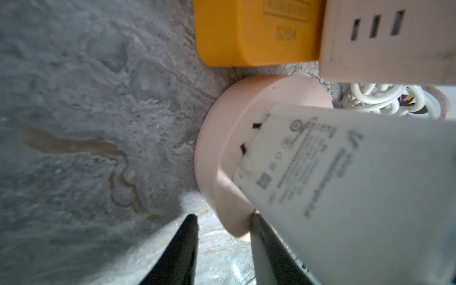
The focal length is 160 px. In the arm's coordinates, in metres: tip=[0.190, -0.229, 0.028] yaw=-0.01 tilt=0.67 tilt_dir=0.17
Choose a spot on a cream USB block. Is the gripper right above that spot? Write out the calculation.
Cream USB block: pixel (390, 37)
Going straight down, the gripper lands at: (224, 225)
Offset right in the picture: about 0.050 m
Offset up in the picture: about 0.093 m
Picture right, in the arm's axes = (cos(yaw), sin(yaw)) = (cos(-0.01), sin(-0.01)) = (1.000, -0.010)
Picture up, in the arm's axes = (-sin(yaw), cos(yaw)) = (0.010, 1.000)
Move = offset right * picture right + offset up * picture up = 0.050 * (1.000, -0.010) + 0.093 * (0.010, 1.000) = (0.051, 0.092) m
Goal = tip + move = (0.190, -0.229) + (0.051, 0.092) = (0.241, -0.137) m
Length of the move = sqrt(0.051^2 + 0.092^2) = 0.105 m
Lined up (within 0.02 m)? 0.105 >= 0.02, so no
